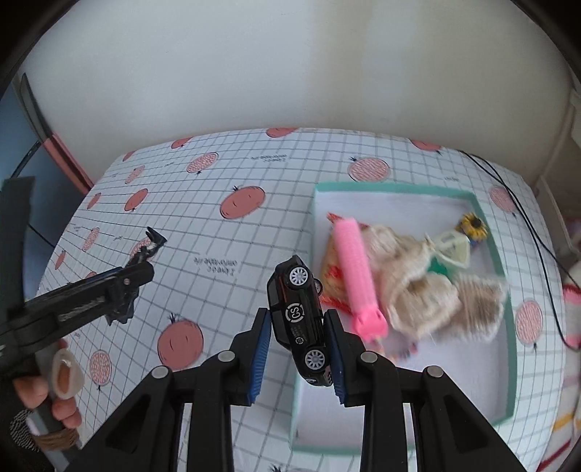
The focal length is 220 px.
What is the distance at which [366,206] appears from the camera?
10.53 inches

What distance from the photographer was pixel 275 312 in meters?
0.113

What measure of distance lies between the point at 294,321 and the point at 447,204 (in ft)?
0.898

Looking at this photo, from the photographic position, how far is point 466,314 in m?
0.152

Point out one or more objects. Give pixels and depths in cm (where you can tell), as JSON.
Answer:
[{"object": "pink roll", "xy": [358, 281], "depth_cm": 17.5}, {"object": "green box", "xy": [508, 326]}]

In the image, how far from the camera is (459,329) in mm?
152

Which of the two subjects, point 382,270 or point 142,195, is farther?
point 142,195

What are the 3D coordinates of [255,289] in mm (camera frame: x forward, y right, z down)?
(252, -41, 41)

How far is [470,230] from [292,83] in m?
0.411

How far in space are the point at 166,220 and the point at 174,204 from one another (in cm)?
3.6

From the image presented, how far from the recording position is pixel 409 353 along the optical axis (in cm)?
17.2

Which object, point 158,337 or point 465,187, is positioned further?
point 465,187

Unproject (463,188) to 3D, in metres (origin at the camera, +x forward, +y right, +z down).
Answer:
(0.266, 0.273, -0.103)

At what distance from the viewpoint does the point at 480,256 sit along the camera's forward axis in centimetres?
20.4

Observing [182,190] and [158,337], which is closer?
[158,337]

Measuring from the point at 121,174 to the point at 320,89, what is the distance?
0.592 m

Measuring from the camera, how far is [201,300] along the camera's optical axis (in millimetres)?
256

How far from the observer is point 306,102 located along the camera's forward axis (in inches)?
15.32
